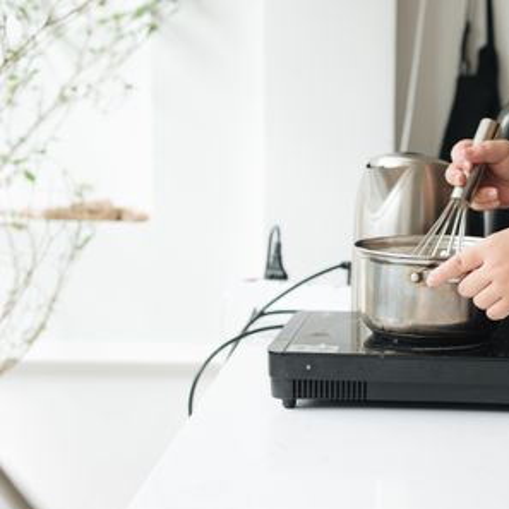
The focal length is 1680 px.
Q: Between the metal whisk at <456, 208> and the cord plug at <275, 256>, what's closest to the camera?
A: The metal whisk
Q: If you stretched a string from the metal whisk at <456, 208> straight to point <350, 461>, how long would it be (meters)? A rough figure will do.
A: 0.41m
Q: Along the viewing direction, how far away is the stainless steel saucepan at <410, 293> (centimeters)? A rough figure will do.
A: 178cm
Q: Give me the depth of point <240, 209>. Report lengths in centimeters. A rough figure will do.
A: 276cm
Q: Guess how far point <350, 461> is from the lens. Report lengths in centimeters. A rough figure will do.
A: 165cm
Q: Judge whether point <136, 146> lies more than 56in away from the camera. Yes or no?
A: Yes
